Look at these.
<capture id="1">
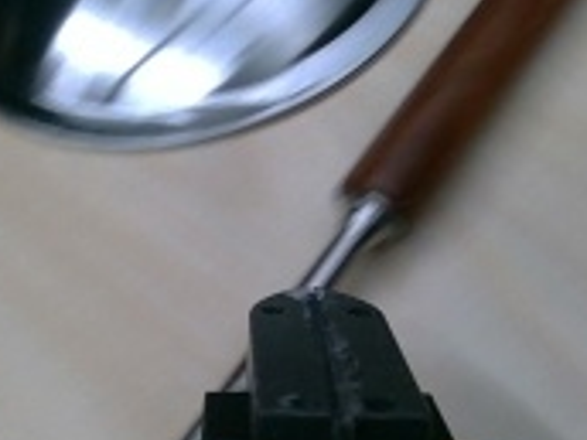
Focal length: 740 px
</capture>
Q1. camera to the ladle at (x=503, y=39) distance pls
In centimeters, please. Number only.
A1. 17.4

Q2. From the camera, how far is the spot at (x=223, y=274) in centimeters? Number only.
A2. 16.0

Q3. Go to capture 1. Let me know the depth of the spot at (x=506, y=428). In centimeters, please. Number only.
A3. 13.9

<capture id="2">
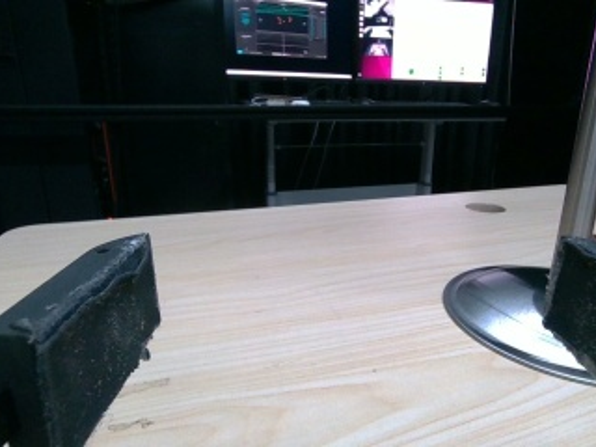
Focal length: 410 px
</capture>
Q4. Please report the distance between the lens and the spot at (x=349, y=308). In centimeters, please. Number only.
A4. 27.4

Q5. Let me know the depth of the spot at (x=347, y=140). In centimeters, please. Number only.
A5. 145.1

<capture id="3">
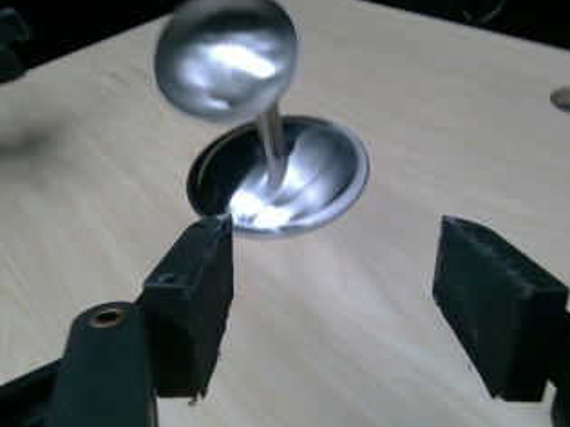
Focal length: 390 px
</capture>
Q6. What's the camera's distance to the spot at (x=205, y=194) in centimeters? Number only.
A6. 31.1

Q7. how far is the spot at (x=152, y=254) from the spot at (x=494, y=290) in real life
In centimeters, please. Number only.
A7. 24.7

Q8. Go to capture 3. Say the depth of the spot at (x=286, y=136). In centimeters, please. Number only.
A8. 34.6

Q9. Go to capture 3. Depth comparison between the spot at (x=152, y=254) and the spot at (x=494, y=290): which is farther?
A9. spot at (x=152, y=254)

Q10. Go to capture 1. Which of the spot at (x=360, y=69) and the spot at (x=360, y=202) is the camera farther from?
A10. spot at (x=360, y=69)

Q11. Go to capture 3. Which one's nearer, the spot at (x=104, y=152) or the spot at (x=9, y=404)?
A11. spot at (x=9, y=404)

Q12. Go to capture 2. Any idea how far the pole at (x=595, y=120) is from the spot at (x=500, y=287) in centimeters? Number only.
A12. 12.6

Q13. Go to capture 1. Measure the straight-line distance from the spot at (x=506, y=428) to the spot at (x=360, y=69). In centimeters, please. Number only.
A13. 9.0

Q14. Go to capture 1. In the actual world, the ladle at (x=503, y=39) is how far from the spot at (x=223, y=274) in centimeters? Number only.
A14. 8.2

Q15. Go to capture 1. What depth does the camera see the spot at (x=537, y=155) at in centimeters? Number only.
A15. 16.8

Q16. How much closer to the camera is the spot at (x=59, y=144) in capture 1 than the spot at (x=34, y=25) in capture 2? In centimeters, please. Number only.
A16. 88.5

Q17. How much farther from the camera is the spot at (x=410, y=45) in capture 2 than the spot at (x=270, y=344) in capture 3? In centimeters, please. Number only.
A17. 103.2

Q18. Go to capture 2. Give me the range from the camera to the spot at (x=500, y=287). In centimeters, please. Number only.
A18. 28.7

